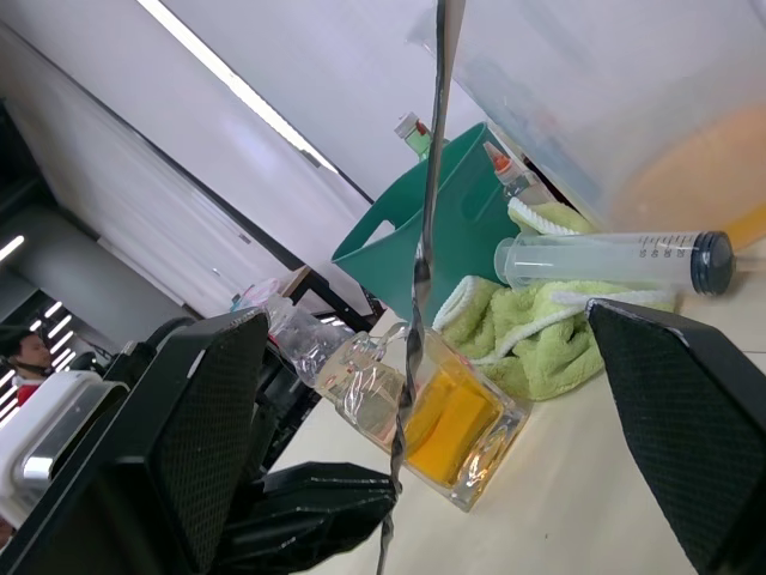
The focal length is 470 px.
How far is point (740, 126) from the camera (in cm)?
28.9
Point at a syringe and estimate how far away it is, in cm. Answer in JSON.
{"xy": [682, 260], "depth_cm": 30.2}
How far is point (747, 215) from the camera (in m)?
0.312
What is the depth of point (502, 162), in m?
0.458
